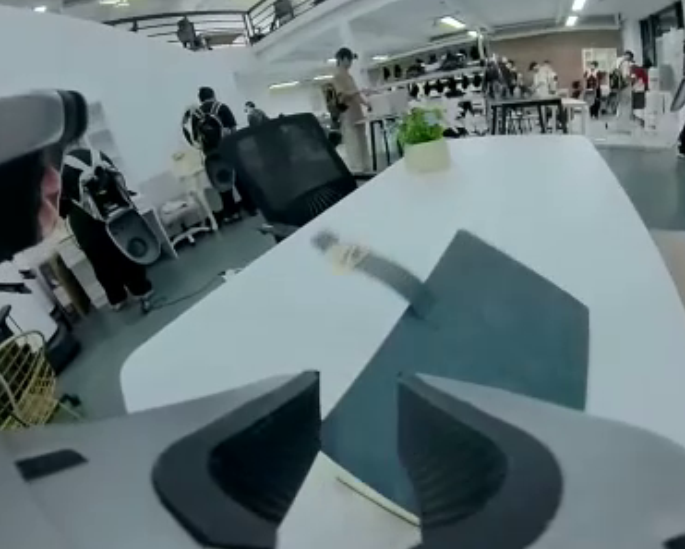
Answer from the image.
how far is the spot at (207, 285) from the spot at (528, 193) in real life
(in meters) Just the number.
2.384

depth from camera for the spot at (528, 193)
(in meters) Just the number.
0.460

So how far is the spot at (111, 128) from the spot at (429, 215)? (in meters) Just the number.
3.686

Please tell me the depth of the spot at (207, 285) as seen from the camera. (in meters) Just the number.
2.277

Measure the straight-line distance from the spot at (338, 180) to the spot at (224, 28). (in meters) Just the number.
7.083

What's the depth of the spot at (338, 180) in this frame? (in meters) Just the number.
1.165

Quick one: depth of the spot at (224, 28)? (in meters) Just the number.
4.837

